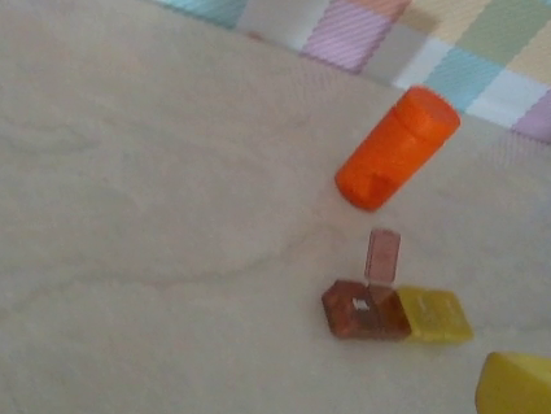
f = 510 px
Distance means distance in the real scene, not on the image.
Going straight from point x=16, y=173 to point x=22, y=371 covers 0.135 metres.
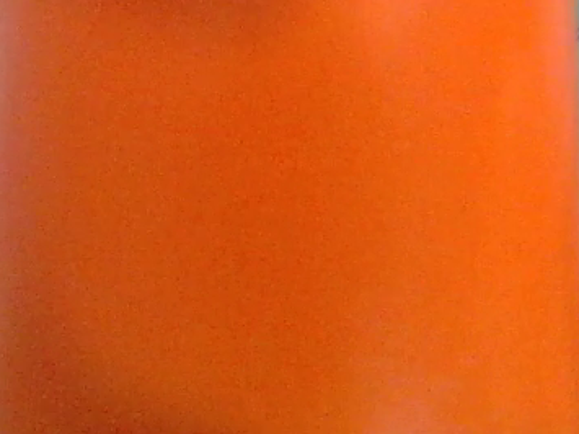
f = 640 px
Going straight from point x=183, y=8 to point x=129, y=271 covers 0.021 metres.
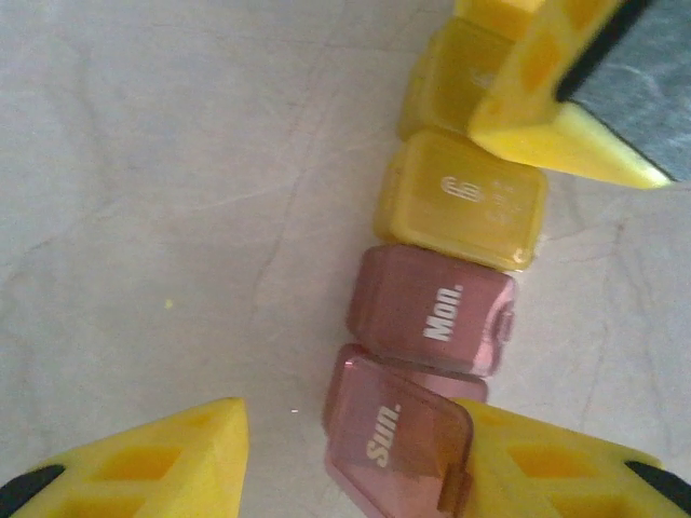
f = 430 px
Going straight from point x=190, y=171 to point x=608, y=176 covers 0.100 metres.
